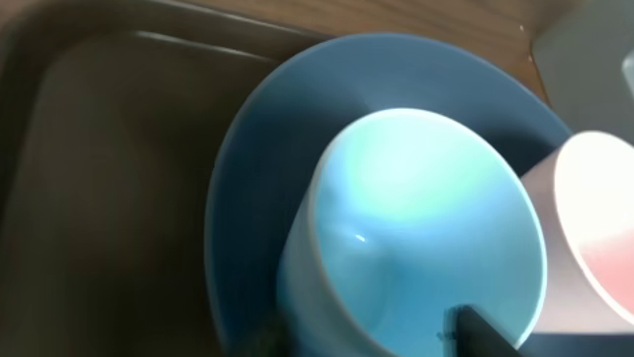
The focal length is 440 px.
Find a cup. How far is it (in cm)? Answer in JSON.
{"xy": [625, 255], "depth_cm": 18.0}
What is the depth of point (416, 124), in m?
0.139
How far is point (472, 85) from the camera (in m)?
0.233
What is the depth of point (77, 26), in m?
0.188
